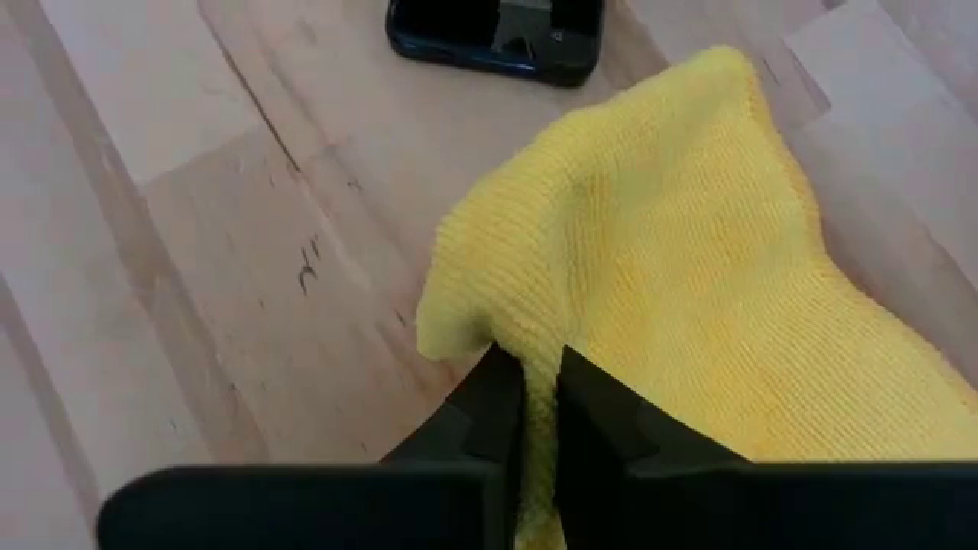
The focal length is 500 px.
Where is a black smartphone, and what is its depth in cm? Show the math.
Pixel: (531, 38)
Edges: (391, 42), (599, 42)
Size in the image = 599 - 391 = 208 px
Real size ≈ 7.2 cm
Distance from the camera = focal length × real size / size in the image = 500 × 7.2 / 208 = 17.3 cm
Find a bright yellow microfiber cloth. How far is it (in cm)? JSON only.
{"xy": [630, 249], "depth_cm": 14.7}
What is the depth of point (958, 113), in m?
0.180
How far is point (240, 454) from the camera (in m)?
0.143
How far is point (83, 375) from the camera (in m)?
0.145
